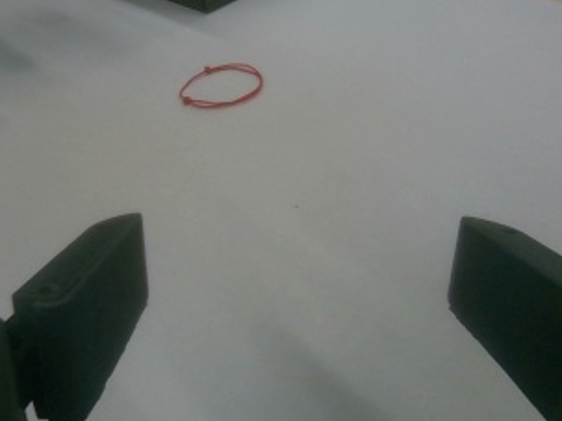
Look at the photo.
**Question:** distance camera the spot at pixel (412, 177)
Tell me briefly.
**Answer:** The camera is 21.6 centimetres from the spot at pixel (412, 177).

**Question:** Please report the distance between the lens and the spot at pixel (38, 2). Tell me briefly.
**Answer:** The depth is 37.9 centimetres.

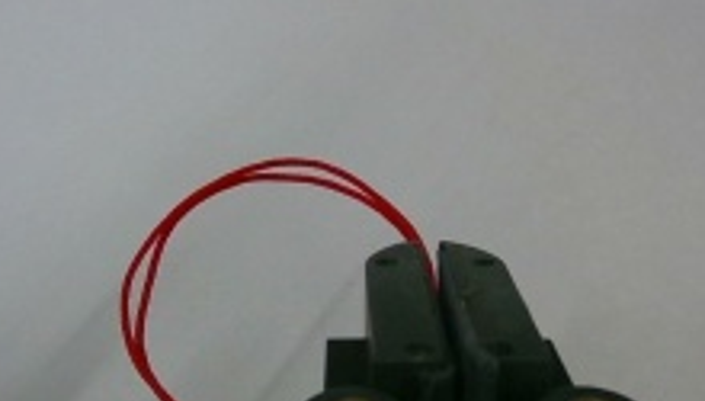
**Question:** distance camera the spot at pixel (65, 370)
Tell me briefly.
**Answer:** The camera is 17.8 centimetres from the spot at pixel (65, 370).

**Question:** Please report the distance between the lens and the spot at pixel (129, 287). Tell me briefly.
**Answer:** The depth is 18.8 centimetres.

